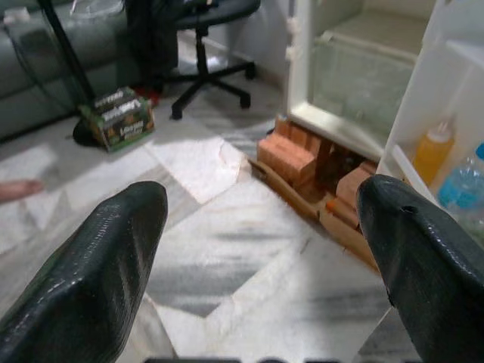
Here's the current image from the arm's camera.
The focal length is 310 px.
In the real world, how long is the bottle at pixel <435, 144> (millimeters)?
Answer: 114 mm
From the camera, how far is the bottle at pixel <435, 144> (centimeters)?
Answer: 54.9 cm
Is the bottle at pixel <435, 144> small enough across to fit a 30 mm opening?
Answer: No
